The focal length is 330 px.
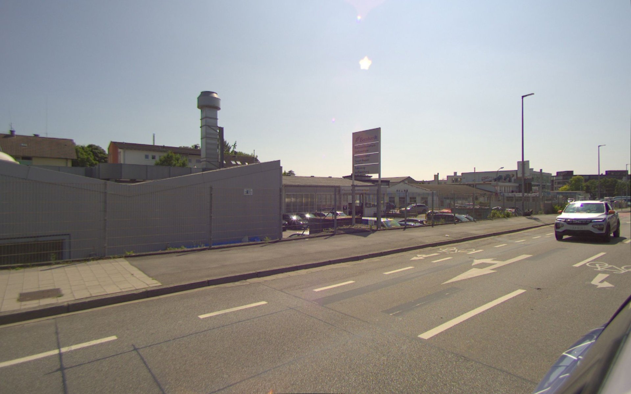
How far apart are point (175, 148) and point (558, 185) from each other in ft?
221

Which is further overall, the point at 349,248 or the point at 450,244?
the point at 450,244

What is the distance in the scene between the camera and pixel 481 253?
923cm

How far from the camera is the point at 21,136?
183 feet

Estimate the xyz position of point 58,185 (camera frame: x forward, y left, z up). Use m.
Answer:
(10.78, 8.37, 0.25)

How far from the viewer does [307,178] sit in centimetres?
5218

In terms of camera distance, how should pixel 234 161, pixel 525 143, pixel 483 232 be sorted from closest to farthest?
pixel 483 232, pixel 525 143, pixel 234 161

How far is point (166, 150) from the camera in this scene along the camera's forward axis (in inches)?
2617

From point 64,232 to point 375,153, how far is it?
12298 mm

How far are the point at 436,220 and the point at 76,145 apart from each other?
76144 millimetres

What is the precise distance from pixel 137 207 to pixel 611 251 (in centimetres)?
1544

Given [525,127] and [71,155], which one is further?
[71,155]

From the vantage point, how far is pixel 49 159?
176 feet

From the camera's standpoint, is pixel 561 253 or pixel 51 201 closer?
pixel 561 253

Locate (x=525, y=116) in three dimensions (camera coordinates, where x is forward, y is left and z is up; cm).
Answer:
(2545, -1672, 578)

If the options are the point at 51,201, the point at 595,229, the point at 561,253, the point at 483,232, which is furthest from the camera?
the point at 483,232

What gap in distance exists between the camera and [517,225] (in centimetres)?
1809

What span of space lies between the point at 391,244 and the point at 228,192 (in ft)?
25.8

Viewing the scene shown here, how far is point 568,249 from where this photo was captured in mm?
9927

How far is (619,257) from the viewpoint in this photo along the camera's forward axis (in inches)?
328

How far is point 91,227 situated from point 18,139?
2401 inches

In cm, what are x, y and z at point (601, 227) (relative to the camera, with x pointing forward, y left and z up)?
(1152, -1027, -115)

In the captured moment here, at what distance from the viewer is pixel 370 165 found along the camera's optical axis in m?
15.2
